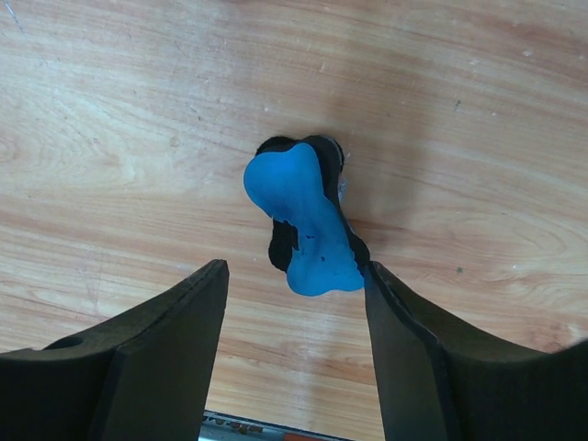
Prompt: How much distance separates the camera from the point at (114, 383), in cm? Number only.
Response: 6.5

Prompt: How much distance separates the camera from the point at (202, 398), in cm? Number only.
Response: 11.7

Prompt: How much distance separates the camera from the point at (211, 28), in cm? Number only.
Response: 15.4

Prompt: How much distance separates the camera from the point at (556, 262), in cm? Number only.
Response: 18.3

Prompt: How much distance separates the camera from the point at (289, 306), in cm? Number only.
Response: 21.8

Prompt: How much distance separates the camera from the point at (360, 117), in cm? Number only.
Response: 16.3

